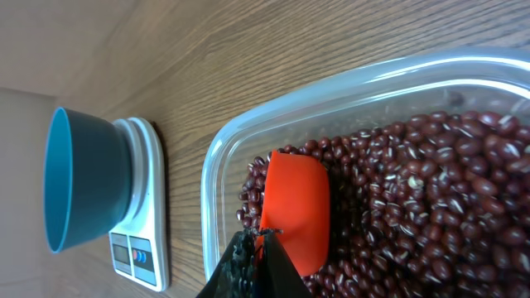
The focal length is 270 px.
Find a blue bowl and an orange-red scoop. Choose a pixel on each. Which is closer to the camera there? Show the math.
Blue bowl: at (87, 161), depth: about 26.7 cm
Orange-red scoop: at (295, 213), depth: about 11.8 cm
Compare the depths: 11.8 < 26.7
Closer to the camera: orange-red scoop
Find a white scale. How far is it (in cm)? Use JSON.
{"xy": [137, 236], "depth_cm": 33.9}
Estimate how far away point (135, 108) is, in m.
0.422
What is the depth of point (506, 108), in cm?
9.1
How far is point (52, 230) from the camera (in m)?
0.336
